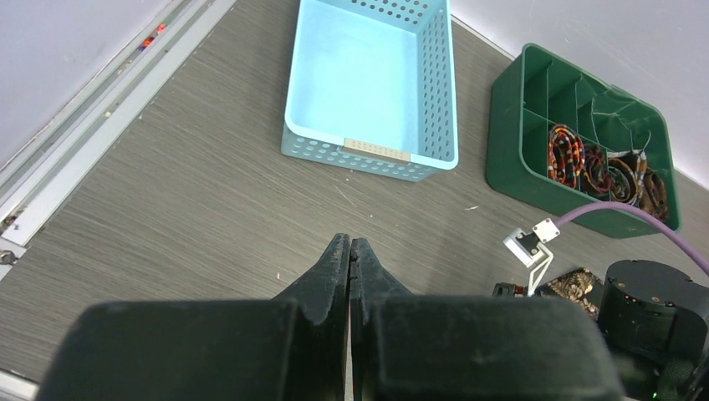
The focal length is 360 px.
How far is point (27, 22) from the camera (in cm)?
31.8
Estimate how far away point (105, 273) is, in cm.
34.5
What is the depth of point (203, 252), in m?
0.380
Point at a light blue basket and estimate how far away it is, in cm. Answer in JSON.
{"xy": [373, 124], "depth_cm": 50.2}
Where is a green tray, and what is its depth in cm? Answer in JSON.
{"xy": [548, 93], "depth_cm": 55.2}
